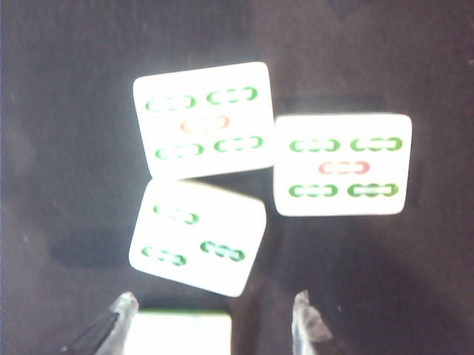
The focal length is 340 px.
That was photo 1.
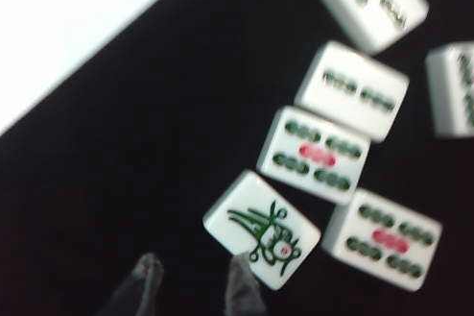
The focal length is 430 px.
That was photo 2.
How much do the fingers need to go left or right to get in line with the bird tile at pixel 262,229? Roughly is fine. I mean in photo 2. Right by 2cm
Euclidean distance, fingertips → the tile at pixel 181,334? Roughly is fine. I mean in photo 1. 7cm
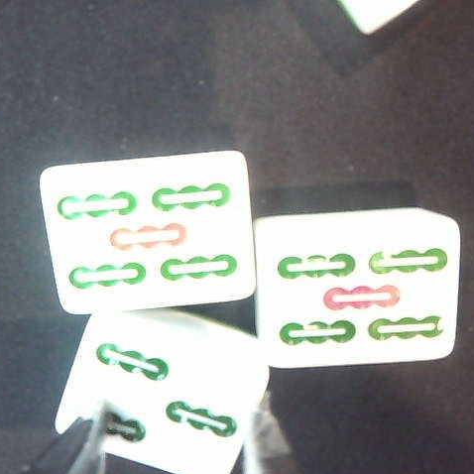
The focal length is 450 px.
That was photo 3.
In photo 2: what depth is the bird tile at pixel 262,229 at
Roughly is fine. 19cm
